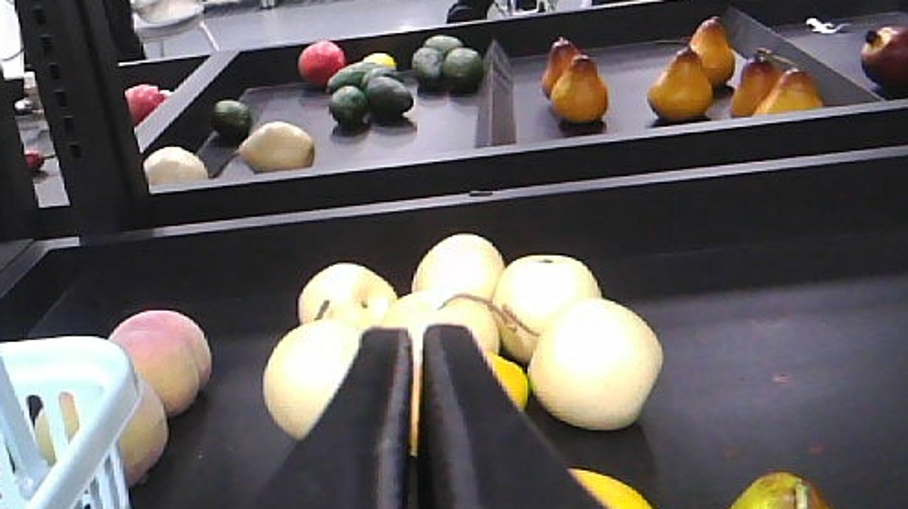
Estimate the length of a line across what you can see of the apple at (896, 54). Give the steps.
Real size ~ 7.6 cm
Opposite edges: (896, 26), (896, 89)
Size in the image = 89 - 26 = 63 px
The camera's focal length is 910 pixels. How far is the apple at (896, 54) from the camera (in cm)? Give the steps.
Depth = focal length * real size / size in the image = 910 * 7.6 / 63 = 109.8 cm
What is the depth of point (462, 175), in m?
0.90
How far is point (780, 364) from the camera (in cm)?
62.4
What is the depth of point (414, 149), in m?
1.17
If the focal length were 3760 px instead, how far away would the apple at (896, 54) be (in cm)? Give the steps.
Depth = focal length * real size / size in the image = 3760 * 7.6 / 63 = 453.6 cm
